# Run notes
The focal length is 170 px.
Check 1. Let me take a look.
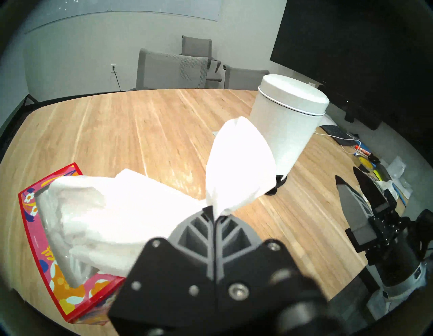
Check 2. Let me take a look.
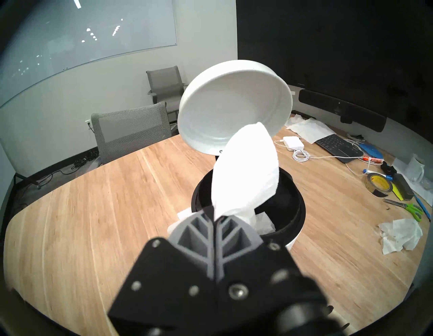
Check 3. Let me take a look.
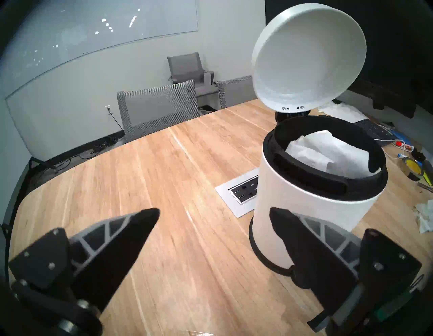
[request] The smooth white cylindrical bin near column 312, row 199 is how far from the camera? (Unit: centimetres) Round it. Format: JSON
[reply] {"value_cm": 16}
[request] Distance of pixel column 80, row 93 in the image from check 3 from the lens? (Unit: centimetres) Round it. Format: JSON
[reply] {"value_cm": 180}
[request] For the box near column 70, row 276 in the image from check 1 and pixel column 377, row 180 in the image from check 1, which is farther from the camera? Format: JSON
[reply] {"value": "pixel column 377, row 180 in the image from check 1"}
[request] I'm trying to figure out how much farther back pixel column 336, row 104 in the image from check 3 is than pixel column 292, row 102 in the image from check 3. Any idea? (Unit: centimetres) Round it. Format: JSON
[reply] {"value_cm": 56}
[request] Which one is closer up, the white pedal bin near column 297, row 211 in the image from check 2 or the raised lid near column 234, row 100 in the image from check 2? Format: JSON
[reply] {"value": "white pedal bin"}
